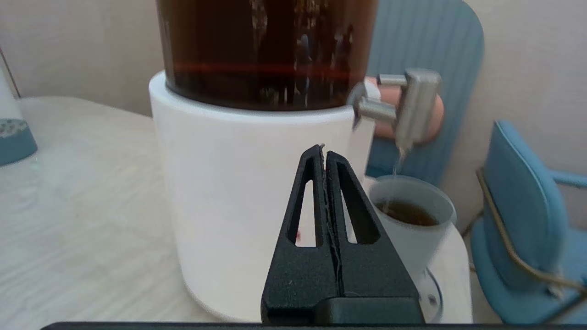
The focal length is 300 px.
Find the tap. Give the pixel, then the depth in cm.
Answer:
[411,108], 22.4 cm

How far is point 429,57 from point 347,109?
990mm

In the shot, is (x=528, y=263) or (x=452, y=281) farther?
(x=528, y=263)

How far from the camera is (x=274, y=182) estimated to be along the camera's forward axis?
0.747 feet

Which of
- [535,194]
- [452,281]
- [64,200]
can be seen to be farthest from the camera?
[535,194]

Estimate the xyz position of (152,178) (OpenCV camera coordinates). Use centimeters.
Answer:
(-27.0, 2.0, 57.4)

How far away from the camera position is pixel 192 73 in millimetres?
219

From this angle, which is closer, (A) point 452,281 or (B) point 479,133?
(A) point 452,281

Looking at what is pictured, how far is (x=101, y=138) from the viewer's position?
0.699 metres

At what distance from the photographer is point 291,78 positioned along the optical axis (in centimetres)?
21.0

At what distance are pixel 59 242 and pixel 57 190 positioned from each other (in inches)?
5.78

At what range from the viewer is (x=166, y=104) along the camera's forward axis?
22.7cm

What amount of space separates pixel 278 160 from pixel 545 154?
1.246 metres

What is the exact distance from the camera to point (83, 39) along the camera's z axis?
39.71 inches

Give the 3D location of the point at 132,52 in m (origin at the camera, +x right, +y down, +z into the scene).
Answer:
(-0.641, -0.467, 1.189)

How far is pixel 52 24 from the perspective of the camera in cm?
91.6

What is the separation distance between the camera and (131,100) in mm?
1242

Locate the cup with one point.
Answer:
(410, 220)

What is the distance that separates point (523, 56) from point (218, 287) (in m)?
1.151
